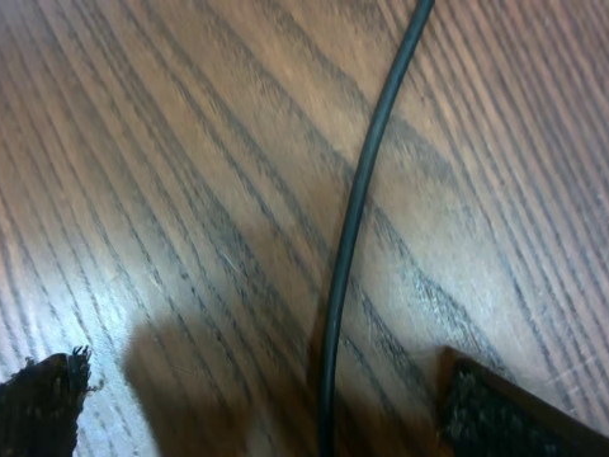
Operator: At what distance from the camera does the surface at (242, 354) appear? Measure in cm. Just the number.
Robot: 10.7
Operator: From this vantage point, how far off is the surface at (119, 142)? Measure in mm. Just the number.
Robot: 113
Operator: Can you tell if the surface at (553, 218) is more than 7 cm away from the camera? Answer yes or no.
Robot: yes
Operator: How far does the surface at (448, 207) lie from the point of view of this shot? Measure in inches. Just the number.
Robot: 4.2
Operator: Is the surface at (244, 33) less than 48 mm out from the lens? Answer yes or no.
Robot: no
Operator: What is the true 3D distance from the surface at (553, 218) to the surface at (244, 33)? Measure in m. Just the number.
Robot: 0.094
